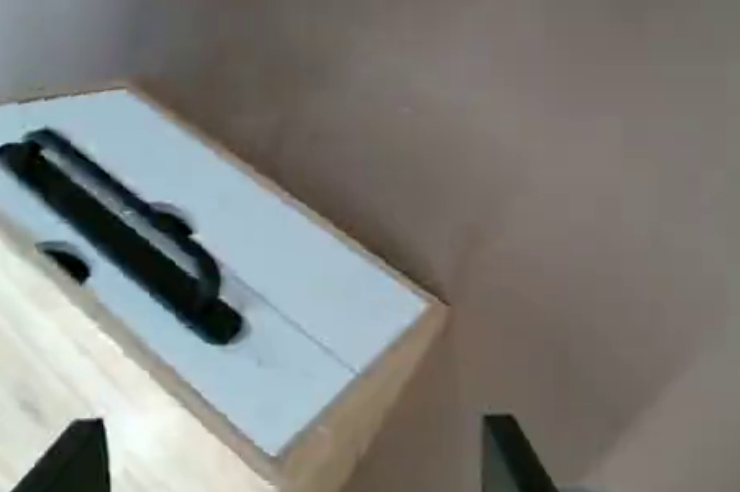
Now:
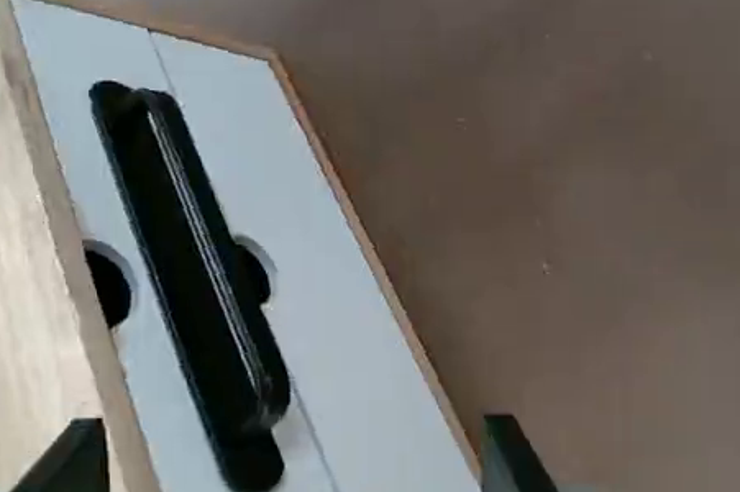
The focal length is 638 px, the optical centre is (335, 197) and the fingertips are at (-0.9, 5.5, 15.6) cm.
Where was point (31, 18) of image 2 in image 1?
out of view
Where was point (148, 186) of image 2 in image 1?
[66, 195]
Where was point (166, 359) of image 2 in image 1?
[131, 290]
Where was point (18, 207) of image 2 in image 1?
out of view
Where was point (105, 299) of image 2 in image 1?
[70, 269]
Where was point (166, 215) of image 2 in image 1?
[87, 206]
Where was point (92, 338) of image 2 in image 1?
[72, 294]
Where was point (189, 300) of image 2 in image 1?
[129, 249]
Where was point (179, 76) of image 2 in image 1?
[58, 122]
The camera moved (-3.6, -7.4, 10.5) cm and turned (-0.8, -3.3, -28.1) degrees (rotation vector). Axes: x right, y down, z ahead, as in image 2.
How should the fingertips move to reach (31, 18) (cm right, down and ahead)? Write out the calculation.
Match in image 1: out of view, so can't triangulate
Estimated depth: about 32.0 cm
Right of the camera: about -15.4 cm
Down from the camera: about -9.1 cm
From the fingertips = (right, down, depth) - fingertips = (-15.4, -9.1, 32.0) - (-0.9, 5.5, 15.6) = (-14.5, -14.6, 16.4) cm
If I closed now, would that point be between the fingertips? no
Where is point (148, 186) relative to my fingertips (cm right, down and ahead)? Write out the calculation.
Match in image 1: (66, 195)
Lens distortion: small
Corrected for the turn = (66, 195) rotated by (0.8, 3.3, 28.1) degrees = (140, 71)
Shift in y = 71 - 186 = -115 px
Pixels from centre = 71 - 197 = -126 px
Depth = (focal length * move down - pixels from centre * move ahead) / shift = (638 * (-7.4) - (-126) * 10.5) / (-115) = (-4721.2 - (-1323)) / (-115) = -3398.2 / (-115) = 29.5 cm
Right of the camera = (x - centre x) * depth / focal length = (148 - 335) * 29.5 / 638 = -8.6 cm
Down from the camera = (y - centre y) * depth / focal length = (186 - 197) * 29.5 / 638 = -0.5 cm
From the fingertips = (right, down, depth) - fingertips = (-8.6, -0.5, 29.5) - (-0.9, 5.5, 15.6) = (-7.7, -6.0, 13.9) cm
If I closed now, would that point be between the fingertips? no
